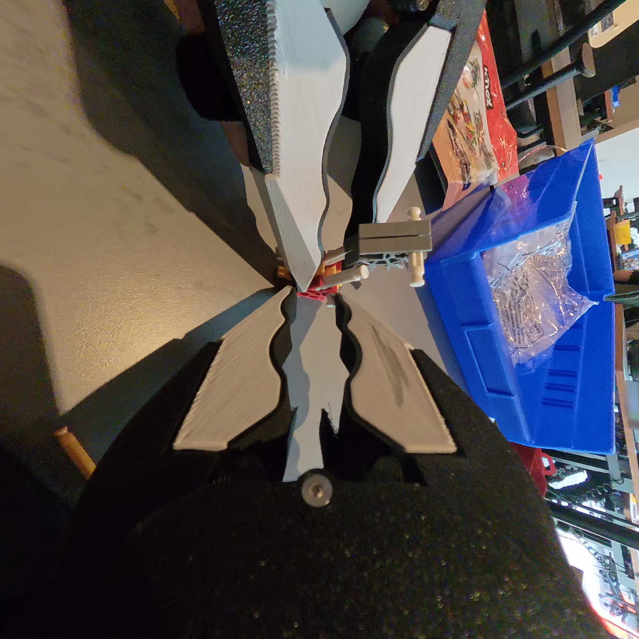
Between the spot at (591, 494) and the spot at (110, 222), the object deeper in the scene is the spot at (591, 494).
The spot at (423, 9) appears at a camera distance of 82mm.
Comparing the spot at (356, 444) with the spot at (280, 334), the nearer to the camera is the spot at (356, 444).
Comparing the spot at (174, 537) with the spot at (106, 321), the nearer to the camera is the spot at (174, 537).
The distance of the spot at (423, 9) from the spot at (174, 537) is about 148mm.
